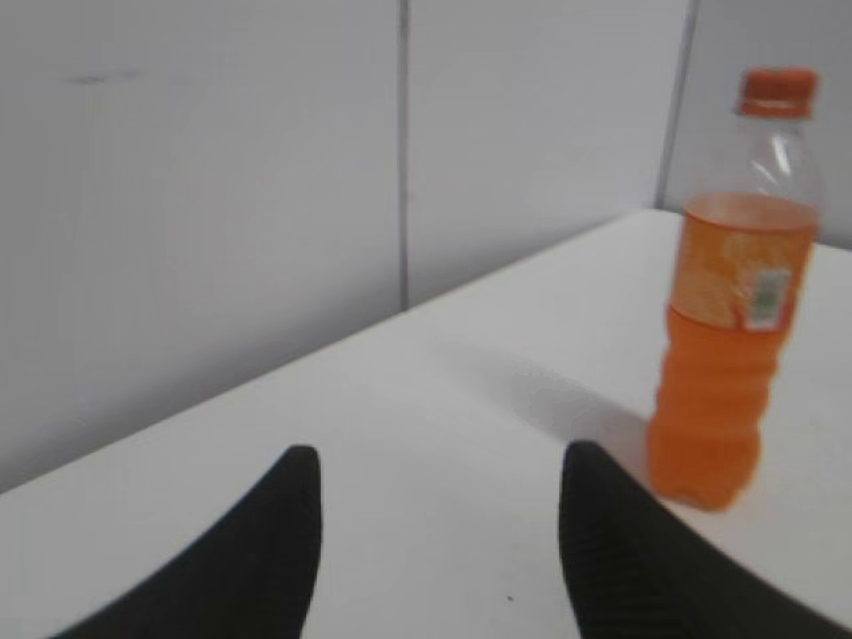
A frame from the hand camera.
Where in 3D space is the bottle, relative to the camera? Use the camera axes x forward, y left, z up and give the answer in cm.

[31.5, -15.6, 3.9]

